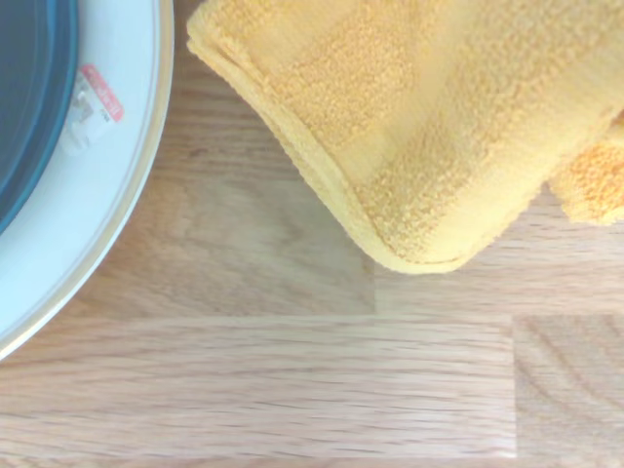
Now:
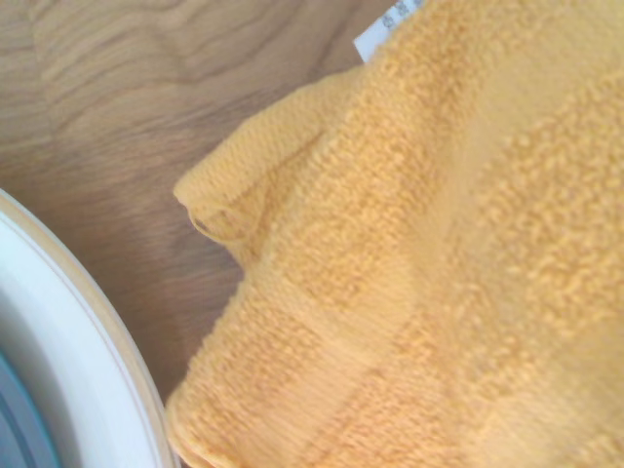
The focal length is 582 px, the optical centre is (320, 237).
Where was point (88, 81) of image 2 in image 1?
out of view
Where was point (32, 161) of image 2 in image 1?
out of view
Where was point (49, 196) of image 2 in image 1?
out of view
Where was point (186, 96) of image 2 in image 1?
out of view
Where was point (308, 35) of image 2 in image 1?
out of view
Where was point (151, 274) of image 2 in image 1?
out of view
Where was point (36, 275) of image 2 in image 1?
out of view
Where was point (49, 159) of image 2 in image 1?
out of view
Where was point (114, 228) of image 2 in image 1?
out of view
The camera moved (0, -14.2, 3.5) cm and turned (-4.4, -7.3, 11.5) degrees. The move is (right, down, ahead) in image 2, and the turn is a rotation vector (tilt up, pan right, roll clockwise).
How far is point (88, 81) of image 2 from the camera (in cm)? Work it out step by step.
Same point in image 1: out of view, so can't triangulate
Depth ≈ 18.8 cm
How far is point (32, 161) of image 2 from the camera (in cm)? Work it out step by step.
Same point in image 1: out of view, so can't triangulate
Depth ≈ 19.2 cm
